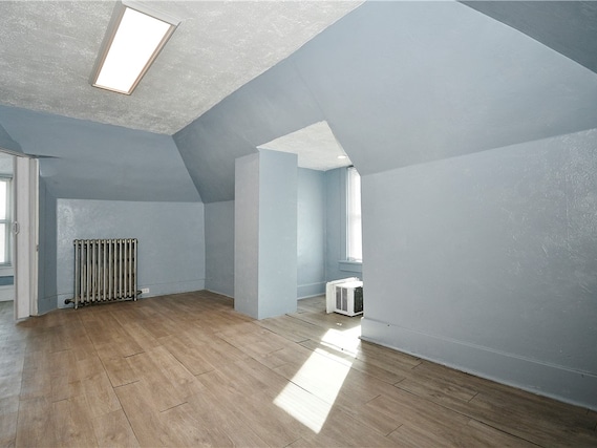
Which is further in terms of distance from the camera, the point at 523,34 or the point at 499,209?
the point at 499,209

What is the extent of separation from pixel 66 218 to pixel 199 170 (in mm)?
2230

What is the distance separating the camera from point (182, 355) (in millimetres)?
2842

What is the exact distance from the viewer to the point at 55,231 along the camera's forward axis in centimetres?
471

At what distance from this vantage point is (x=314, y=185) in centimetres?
584

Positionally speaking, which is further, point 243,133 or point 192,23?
point 243,133

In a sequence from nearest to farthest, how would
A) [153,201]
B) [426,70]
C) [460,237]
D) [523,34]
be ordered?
[523,34] → [426,70] → [460,237] → [153,201]

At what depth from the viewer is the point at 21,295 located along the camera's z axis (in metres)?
4.02

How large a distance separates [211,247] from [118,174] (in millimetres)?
2025

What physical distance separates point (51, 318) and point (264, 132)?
383cm

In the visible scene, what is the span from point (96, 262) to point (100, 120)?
2263 mm

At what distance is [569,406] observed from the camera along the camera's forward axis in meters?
1.97

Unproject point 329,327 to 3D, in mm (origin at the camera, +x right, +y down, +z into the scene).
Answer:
(379, 1257, 3677)

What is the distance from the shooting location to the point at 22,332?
3.53 meters

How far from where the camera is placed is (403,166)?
290 cm

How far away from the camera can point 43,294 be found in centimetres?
439

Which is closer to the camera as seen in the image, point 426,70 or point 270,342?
point 426,70

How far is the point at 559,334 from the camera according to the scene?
207 centimetres

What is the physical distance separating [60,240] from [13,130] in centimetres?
174

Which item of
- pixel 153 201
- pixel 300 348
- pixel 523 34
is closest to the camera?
pixel 523 34

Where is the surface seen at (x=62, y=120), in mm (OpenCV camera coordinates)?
(-3134, -1378, 3973)

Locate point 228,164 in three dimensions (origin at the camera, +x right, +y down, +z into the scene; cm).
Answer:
(-108, -91, 462)

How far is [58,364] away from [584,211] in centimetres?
421
